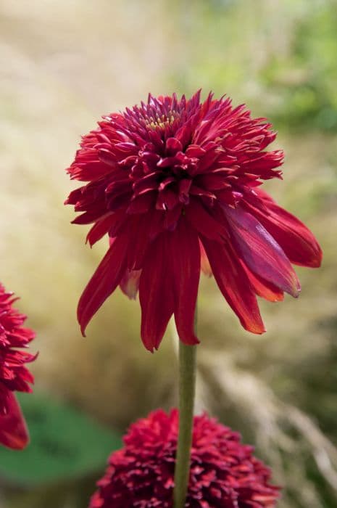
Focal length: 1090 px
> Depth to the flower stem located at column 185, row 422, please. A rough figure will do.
39 centimeters
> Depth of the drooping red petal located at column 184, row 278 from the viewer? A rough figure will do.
35 centimeters
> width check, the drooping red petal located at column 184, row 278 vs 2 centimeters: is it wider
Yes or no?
no
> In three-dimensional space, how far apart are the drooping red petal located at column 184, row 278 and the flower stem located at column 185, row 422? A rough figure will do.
7 centimeters
